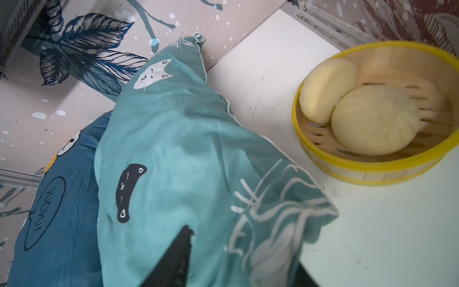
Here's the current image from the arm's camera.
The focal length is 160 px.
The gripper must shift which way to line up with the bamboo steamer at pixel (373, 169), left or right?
right

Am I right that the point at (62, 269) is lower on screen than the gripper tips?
yes

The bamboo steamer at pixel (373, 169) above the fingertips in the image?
yes

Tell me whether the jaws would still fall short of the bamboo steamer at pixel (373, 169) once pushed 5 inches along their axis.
no

